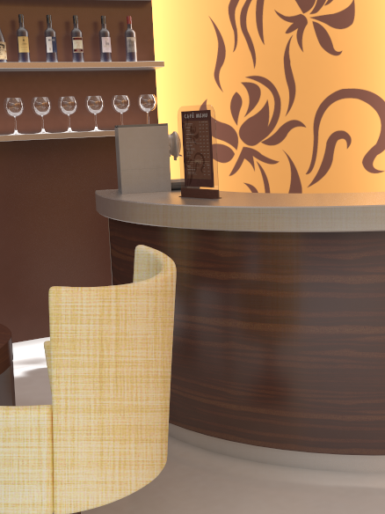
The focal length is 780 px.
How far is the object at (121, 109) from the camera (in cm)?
500.3
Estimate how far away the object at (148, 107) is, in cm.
505.8
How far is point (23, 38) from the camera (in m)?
4.670
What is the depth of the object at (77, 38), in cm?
484.7
